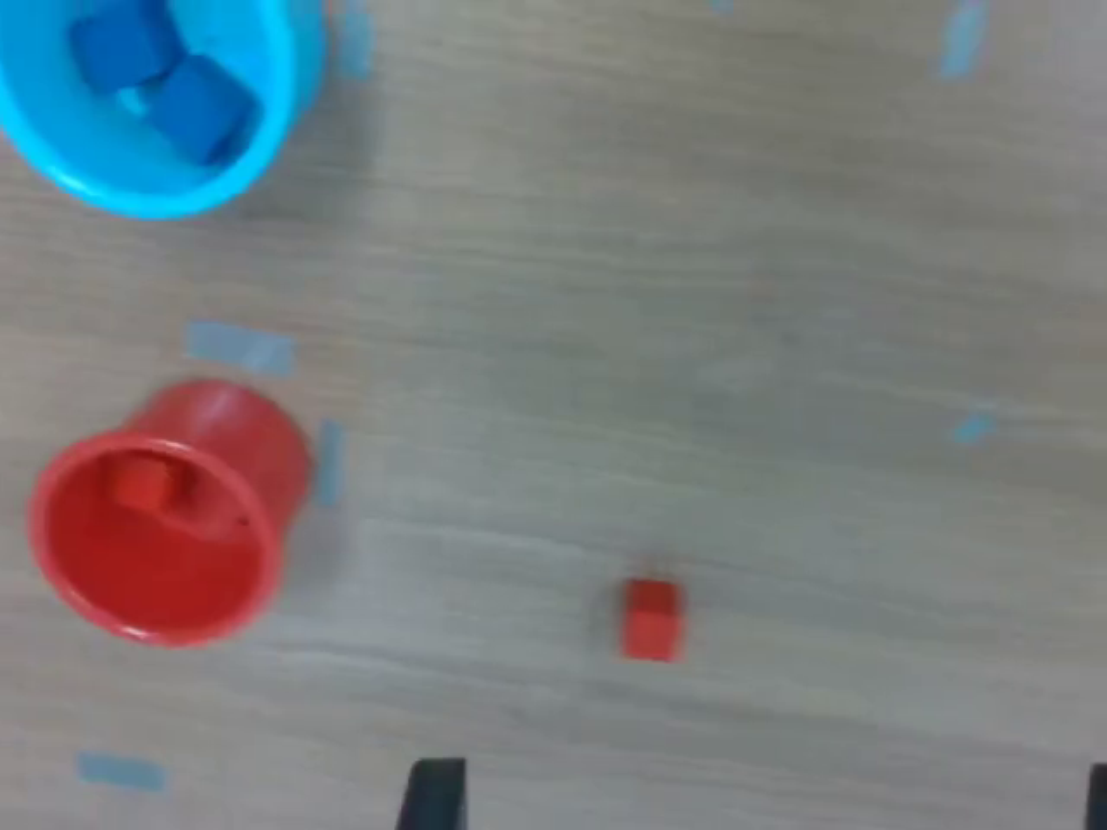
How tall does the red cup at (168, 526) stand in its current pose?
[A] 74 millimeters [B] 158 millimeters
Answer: [A] 74 millimeters
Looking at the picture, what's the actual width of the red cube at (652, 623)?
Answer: 26 millimeters
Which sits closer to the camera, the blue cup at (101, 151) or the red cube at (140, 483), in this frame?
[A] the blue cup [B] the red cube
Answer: [A] the blue cup
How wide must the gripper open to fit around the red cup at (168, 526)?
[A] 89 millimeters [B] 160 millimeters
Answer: [A] 89 millimeters
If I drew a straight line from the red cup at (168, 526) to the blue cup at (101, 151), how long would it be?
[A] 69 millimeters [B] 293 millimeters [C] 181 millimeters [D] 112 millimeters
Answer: [C] 181 millimeters
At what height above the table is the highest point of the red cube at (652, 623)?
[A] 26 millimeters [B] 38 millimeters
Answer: [A] 26 millimeters
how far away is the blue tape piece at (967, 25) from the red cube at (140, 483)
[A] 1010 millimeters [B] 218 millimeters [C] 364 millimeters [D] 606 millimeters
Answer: [C] 364 millimeters
